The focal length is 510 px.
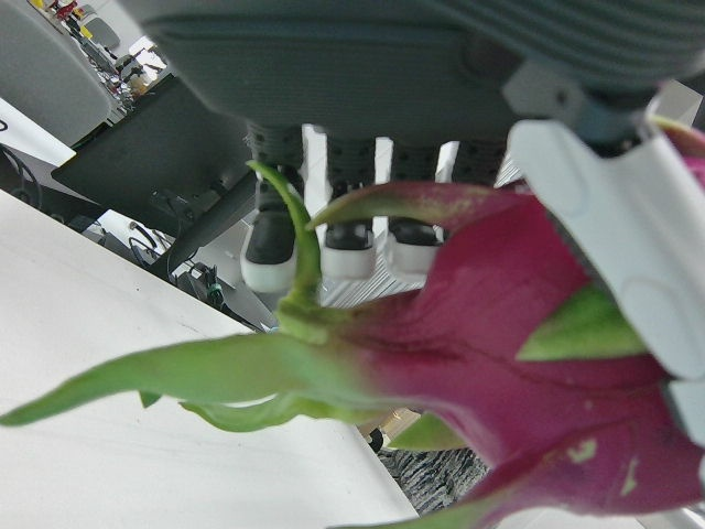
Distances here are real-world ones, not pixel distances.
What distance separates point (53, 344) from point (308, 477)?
45.9cm

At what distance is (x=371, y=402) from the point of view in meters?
0.117

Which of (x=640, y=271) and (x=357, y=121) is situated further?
(x=357, y=121)

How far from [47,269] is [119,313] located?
4.23 inches

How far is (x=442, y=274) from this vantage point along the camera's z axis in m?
0.115

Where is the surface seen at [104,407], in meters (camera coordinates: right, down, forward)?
(-0.245, 0.142, 0.499)

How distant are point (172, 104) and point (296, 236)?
0.758 metres

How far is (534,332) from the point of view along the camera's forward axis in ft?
0.329

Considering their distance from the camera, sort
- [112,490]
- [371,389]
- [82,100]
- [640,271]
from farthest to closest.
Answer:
1. [82,100]
2. [112,490]
3. [371,389]
4. [640,271]

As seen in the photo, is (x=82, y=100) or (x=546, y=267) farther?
(x=82, y=100)

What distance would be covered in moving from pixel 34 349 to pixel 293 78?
49.5cm

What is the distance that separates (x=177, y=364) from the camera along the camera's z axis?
0.126 m

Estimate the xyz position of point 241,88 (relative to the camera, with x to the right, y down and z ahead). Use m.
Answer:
(-0.020, -0.031, 0.091)

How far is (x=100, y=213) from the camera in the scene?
0.982 metres

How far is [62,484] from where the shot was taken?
0.384m

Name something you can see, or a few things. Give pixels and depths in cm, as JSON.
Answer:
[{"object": "fruit", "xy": [484, 365], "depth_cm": 10.6}]

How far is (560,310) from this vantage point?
99 mm

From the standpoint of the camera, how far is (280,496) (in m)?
0.677
